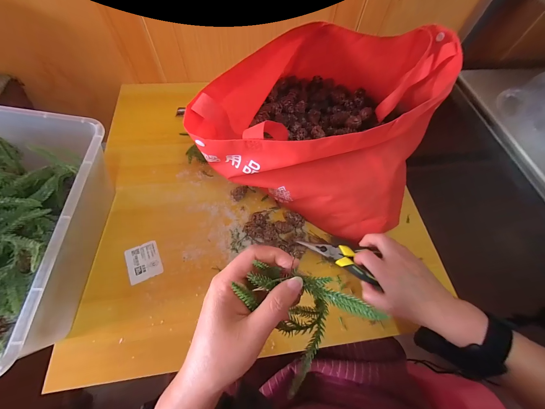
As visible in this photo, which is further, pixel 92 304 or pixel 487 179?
pixel 487 179

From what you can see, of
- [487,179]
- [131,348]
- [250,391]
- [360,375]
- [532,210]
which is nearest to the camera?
[250,391]

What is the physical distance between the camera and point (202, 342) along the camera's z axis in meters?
0.17

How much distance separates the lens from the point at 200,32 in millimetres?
494

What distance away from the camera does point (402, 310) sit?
29.3 centimetres

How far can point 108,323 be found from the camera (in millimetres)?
328

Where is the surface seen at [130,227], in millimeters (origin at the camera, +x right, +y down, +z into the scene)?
(-240, 39, 392)

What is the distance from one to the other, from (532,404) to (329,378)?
0.23m

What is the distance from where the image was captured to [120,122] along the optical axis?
0.51 m

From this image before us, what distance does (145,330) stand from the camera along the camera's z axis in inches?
12.83

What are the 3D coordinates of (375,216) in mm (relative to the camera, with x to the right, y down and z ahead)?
(163, 19, 370)

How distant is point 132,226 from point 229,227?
16.2 cm

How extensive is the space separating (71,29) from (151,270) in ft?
1.71

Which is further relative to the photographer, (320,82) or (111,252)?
(320,82)

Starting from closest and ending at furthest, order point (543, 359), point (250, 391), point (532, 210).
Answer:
point (250, 391)
point (543, 359)
point (532, 210)

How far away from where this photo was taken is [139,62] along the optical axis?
1.737 ft

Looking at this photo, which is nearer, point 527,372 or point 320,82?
point 527,372

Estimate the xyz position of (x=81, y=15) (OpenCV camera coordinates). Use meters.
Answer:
(-0.372, -0.369, 0.455)

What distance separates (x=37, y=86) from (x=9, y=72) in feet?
0.15

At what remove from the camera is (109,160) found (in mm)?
458

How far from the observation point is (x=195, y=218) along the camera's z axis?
40.8 cm

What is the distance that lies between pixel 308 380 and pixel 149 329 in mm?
259

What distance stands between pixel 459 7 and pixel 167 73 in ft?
2.23
